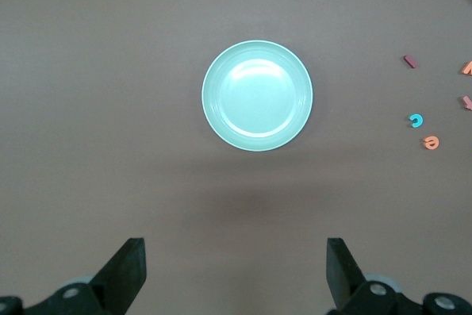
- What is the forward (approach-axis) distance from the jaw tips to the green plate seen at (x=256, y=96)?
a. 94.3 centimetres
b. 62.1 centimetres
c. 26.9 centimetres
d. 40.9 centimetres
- d
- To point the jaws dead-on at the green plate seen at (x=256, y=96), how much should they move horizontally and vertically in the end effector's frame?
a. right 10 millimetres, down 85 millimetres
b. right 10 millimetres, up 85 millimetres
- b
